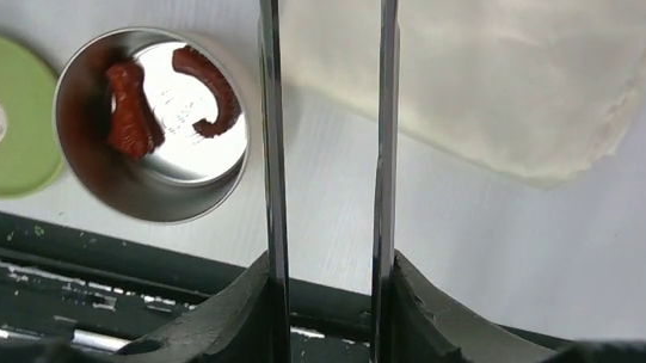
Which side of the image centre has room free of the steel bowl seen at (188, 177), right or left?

Right.

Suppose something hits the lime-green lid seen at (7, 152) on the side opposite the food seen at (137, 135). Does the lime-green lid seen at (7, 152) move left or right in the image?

Right.

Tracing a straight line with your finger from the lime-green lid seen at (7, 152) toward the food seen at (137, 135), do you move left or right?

Right.

